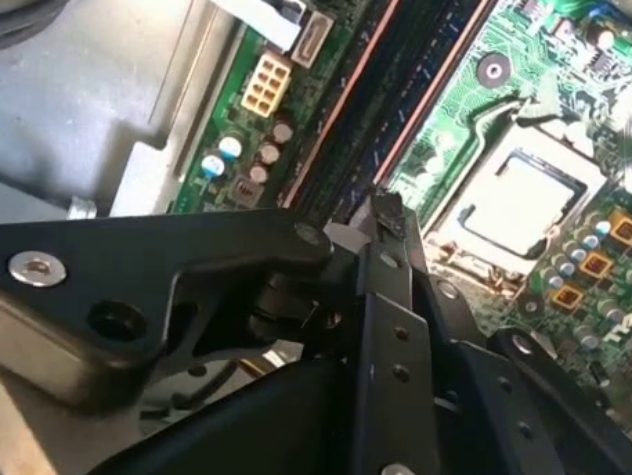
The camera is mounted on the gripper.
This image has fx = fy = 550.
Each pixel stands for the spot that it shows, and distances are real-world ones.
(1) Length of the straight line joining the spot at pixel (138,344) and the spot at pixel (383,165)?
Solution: Around 11.9 cm
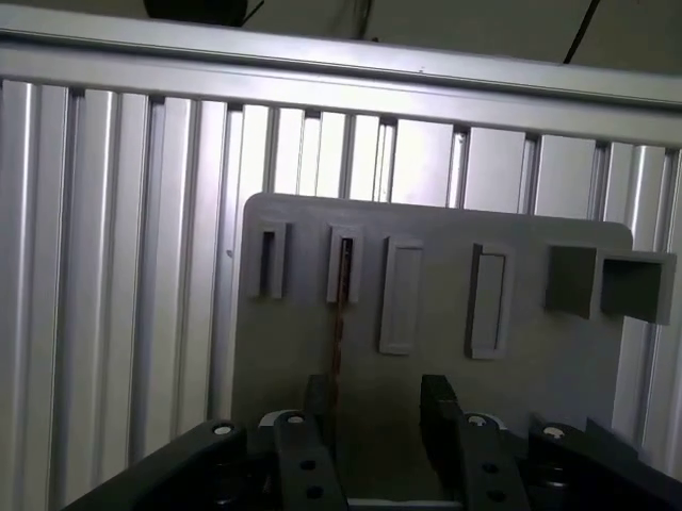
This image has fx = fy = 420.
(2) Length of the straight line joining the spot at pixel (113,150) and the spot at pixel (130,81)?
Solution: Around 3.6 cm
